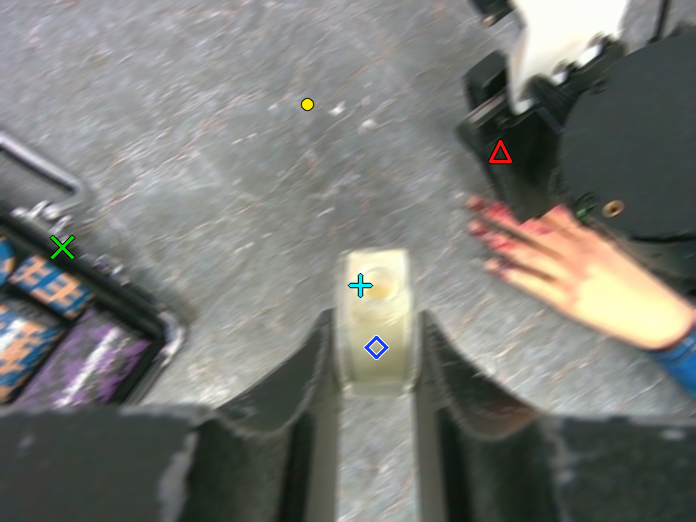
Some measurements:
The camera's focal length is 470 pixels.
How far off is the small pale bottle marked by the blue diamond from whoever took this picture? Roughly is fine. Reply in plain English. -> Its depth is about 0.12 m.
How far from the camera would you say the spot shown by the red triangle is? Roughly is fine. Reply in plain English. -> Approximately 0.21 m.
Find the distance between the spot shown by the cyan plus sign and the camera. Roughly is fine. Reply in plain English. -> Looks like 0.12 m.
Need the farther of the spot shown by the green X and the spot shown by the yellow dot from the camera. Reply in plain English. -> The spot shown by the yellow dot, I'd say.
